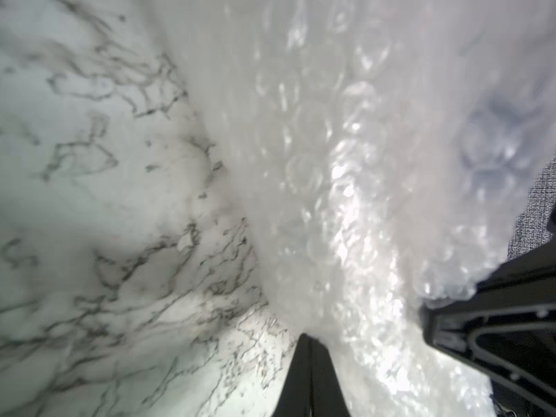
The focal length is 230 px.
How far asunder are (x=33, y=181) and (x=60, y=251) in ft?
0.060

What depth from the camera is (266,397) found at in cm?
11.7

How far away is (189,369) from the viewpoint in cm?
9.5

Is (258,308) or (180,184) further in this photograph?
(258,308)

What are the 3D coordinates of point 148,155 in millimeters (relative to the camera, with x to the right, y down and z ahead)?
(-41, -16, 83)

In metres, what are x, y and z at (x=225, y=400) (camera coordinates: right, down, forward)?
(-0.022, 0.079, 0.104)

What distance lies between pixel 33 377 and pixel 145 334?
0.025 meters

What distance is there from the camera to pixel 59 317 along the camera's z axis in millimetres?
74

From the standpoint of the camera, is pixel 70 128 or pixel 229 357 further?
pixel 229 357

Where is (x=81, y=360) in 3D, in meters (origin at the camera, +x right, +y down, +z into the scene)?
(-0.058, 0.043, 0.077)

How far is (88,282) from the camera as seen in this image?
7.7 cm

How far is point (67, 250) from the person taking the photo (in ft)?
0.242

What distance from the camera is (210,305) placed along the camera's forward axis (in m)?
0.098

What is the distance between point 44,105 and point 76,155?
13 mm

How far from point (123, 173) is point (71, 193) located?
13mm

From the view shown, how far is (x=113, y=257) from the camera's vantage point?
0.080m

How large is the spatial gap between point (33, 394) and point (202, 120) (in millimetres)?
89

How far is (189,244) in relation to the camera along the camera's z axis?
0.301ft

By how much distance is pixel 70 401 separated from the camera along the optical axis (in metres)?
0.076

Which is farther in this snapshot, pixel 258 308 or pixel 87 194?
pixel 258 308
